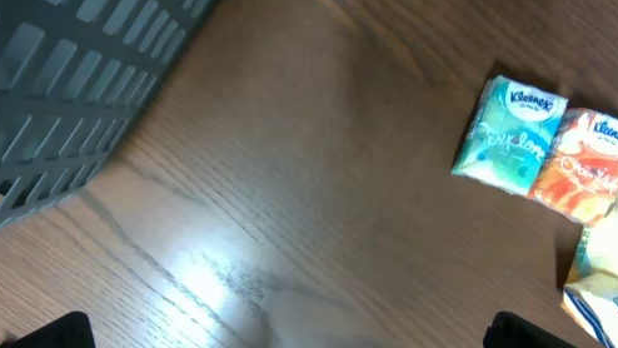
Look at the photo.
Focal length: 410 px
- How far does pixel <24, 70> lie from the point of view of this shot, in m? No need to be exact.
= 0.15
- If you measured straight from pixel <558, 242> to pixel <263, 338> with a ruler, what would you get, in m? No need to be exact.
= 0.25
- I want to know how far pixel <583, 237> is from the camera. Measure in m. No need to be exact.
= 0.32
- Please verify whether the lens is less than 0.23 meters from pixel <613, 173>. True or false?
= false
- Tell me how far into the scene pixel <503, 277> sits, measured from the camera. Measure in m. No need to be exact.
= 0.33
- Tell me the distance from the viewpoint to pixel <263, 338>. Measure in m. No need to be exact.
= 0.33
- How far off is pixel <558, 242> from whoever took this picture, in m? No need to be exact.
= 0.33
